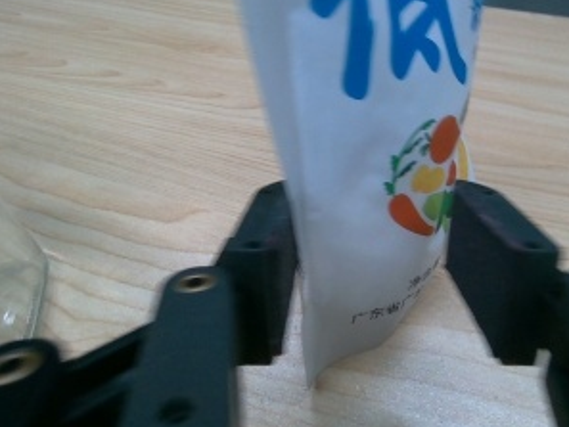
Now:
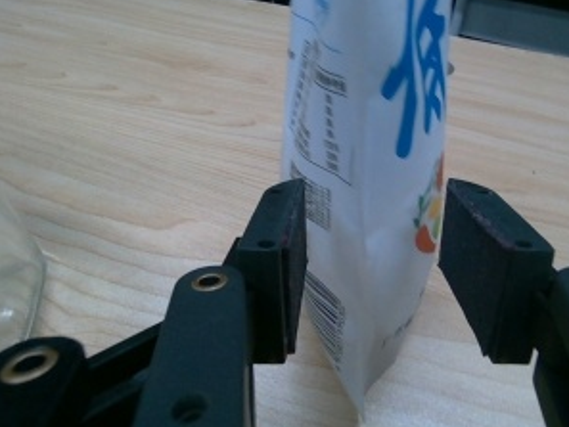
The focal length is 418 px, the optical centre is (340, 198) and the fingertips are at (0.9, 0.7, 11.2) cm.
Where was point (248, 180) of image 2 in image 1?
[262, 166]
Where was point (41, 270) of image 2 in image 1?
[42, 271]
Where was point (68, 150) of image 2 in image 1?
[70, 141]
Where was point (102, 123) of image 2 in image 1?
[105, 111]
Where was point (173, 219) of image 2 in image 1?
[183, 210]
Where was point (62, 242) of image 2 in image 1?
[66, 239]
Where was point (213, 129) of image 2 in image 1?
[223, 112]
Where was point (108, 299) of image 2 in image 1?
[116, 300]
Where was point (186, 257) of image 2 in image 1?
[199, 251]
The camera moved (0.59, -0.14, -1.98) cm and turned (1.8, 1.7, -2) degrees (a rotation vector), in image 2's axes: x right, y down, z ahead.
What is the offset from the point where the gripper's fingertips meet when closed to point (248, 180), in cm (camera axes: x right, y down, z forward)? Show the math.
Match in image 1: (262, 166)
Lens distortion: small
With the camera's turn undone = (262, 166) rotated by (-1.8, -1.7, 2) degrees = (250, 176)
Disparity in y = 176 - 180 = -4 px, too small to triangulate
Depth by eye ≈ 24.0 cm
Right of the camera = (x - centre x) × depth / focal length = (248 - 340) × 24.0 / 418 = -5.3 cm
Down from the camera = (y - centre y) × depth / focal length = (180 - 198) × 24.0 / 418 = -1.0 cm
From the fingertips = (right, down, depth) - fingertips = (-5.3, -1.0, 24.0) - (0.9, 0.7, 11.2) = (-6.2, -1.7, 12.8) cm
Between the fingers? no
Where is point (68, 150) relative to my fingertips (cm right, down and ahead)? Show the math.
Match in image 1: (70, 141)
Lens distortion: small
With the camera's turn undone = (70, 141) rotated by (-1.8, -1.7, 2) degrees = (55, 144)
Disparity in x = 55 - 68 = -13 px
Pixels from centre = 55 - 340 = -285 px
Depth = (focal length × move right - pixels from centre × move ahead) / disparity = (418 × 0.59 - (-285) × (-1.98)) / (-13) = (246.62 - 564.3) / (-13) = -317.68 / (-13) = 24.4 cm
Right of the camera ≈ -16.1 cm
Down from the camera ≈ -2.9 cm
From the fingertips = (right, down, depth) - fingertips = (-16.1, -2.9, 24.4) - (0.9, 0.7, 11.2) = (-17.0, -3.6, 13.2) cm
Between the fingers? no
